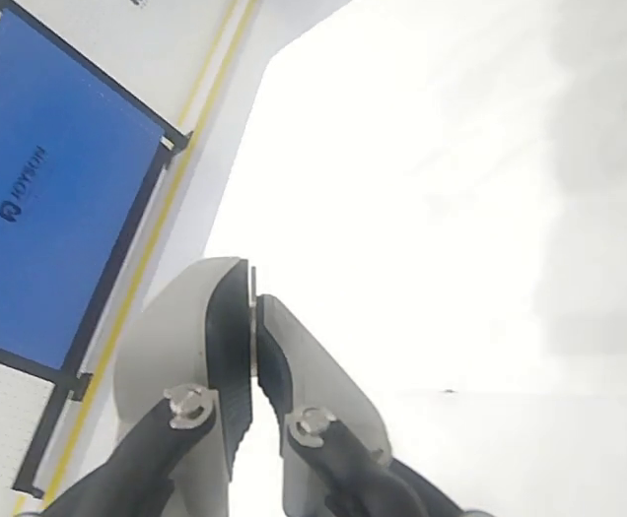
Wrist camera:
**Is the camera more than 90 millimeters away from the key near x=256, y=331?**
Yes.

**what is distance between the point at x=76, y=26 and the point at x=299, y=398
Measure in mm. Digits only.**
2828

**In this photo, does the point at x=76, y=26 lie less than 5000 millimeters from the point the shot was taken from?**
Yes.

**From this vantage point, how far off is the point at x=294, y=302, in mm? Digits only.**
449

